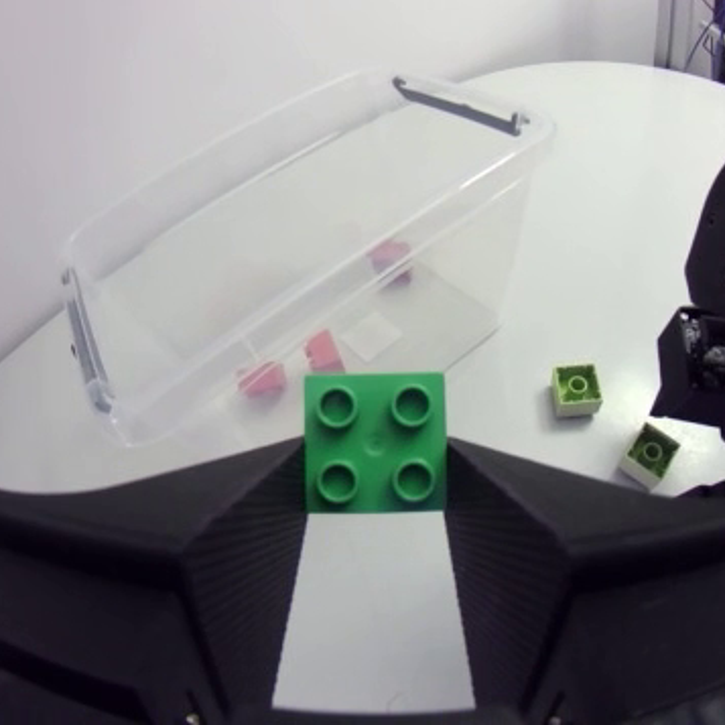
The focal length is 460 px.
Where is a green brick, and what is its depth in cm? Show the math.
Pixel: (378, 435)
Edge pixels: (305, 442), (445, 442)
Apparent size = 445 − 305 = 140 px
True size ≈ 3.2 cm
Distance = focal length × true size ÷ apparent size = 460 × 3.2 ÷ 140 = 10.5 cm
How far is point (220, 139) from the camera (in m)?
0.293
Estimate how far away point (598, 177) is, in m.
0.471
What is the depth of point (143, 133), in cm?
46.6
